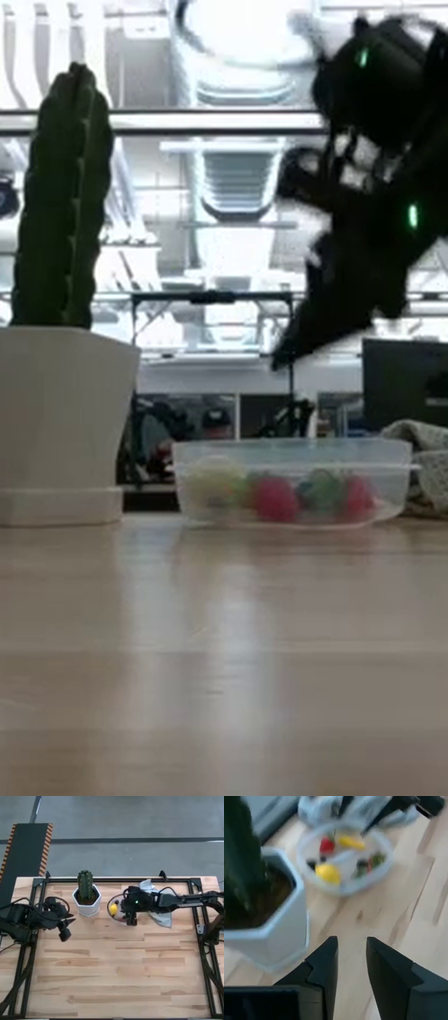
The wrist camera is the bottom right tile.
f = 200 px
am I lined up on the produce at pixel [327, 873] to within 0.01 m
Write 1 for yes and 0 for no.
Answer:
0
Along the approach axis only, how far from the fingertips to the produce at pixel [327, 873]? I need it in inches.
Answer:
11.6 in
